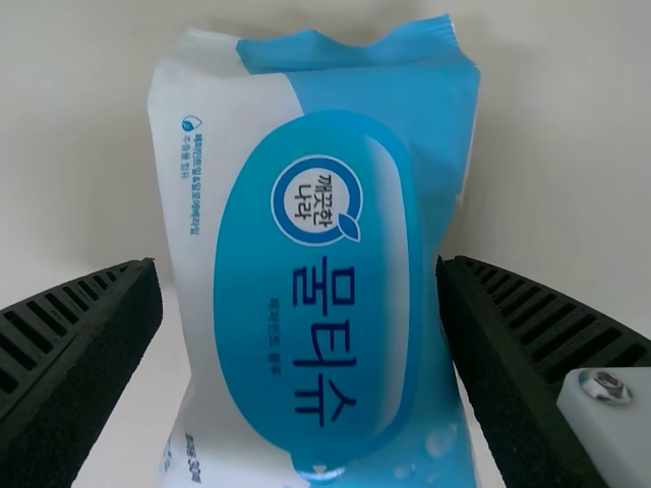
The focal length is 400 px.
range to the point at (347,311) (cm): 9.7
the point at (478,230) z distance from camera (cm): 14.4
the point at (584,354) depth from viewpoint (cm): 7.3
